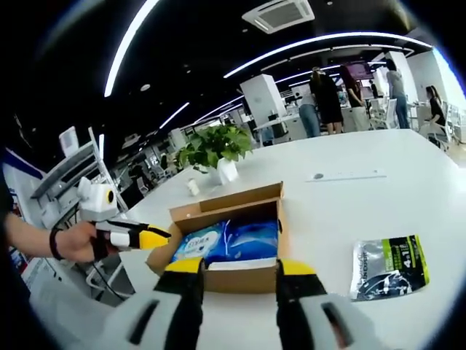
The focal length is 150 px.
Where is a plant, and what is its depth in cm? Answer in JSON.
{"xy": [215, 147], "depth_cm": 66.6}
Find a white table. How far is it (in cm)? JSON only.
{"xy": [364, 197], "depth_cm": 29.4}
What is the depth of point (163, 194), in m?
1.171
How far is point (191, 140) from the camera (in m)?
0.623
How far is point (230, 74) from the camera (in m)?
3.599
